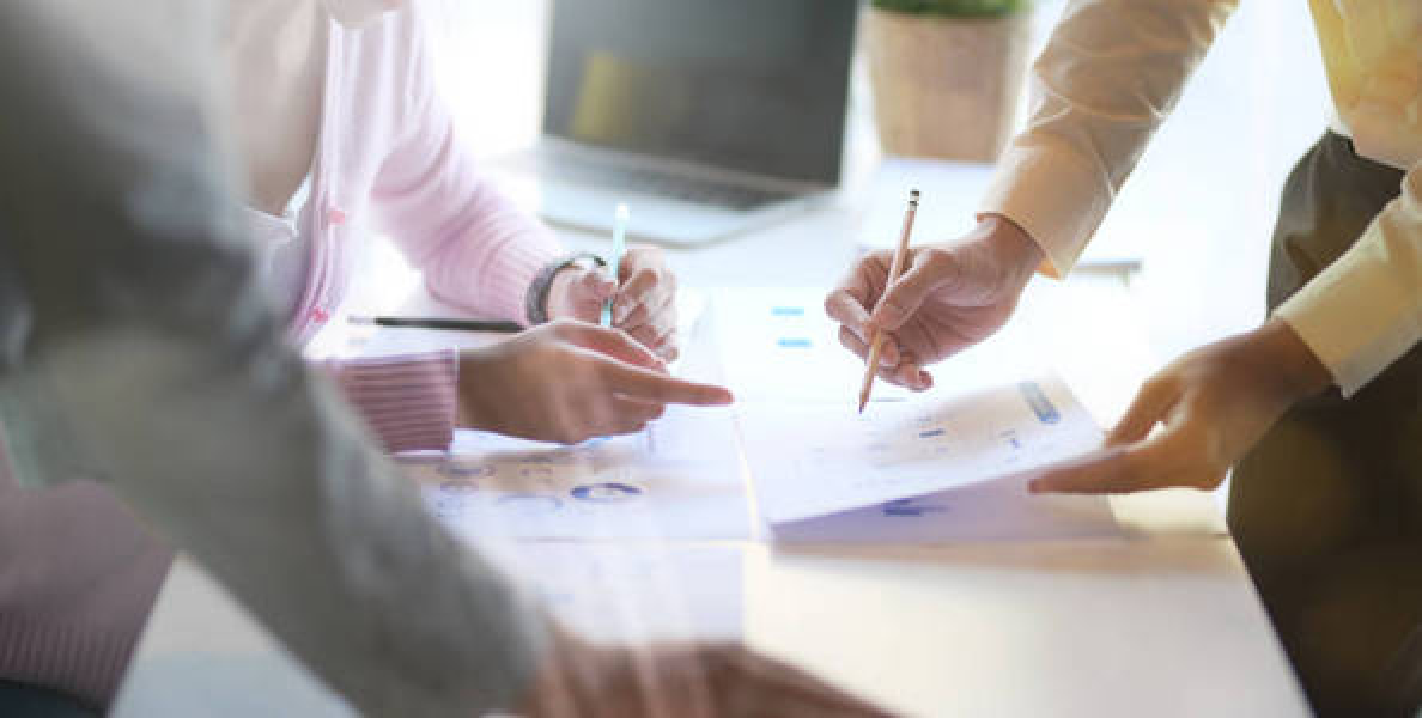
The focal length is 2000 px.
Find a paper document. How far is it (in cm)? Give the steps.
Position in the image: (908, 448)
Endpoints: (750, 467), (1095, 424)
Span in pixels = √((1095 - 750)² + (467 - 424)²) = 348 px
Physical span ≈ 24.1 cm
Distance = focal length · physical span / span in pixels = 2000 · 24.1 / 348 = 138.5 cm
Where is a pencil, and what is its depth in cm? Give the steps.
Position in the image: (889, 283)
Endpoints: (860, 412), (915, 190)
Span in pixels = √((915 - 860)² + (412 - 190)²) = 229 px
Physical span ≈ 17.0 cm
Distance = focal length · physical span / span in pixels = 2000 · 17.0 / 229 = 148.5 cm
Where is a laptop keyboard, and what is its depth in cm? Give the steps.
Position in the image: (657, 183)
Endpoints: (537, 163), (788, 197)
Span in pixels = √((788 - 537)² + (197 - 163)²) = 253 px
Physical span ≈ 25.3 cm
Distance = focal length · physical span / span in pixels = 2000 · 25.3 / 253 = 200.0 cm
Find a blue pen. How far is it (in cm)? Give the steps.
Position in the image: (618, 252)
Endpoints: (606, 324), (623, 204)
Span in pixels = √((623 - 606)² + (324 - 204)²) = 121 px
Physical span ≈ 9.6 cm
Distance = focal length · physical span / span in pixels = 2000 · 9.6 / 121 = 158.7 cm
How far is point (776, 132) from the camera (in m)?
1.99
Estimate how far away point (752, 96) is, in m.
1.99
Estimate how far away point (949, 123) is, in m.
2.06
